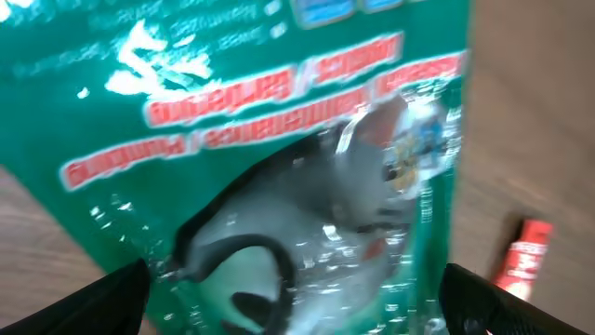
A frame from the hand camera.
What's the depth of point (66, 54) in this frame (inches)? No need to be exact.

Around 4 in.

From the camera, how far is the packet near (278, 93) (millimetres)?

Estimated at 123 mm.

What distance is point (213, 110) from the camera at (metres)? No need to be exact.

Approximately 0.12 m.

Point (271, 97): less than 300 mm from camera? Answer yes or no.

yes

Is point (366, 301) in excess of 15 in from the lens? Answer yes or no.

no

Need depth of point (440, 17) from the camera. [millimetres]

I'd estimate 145 mm.

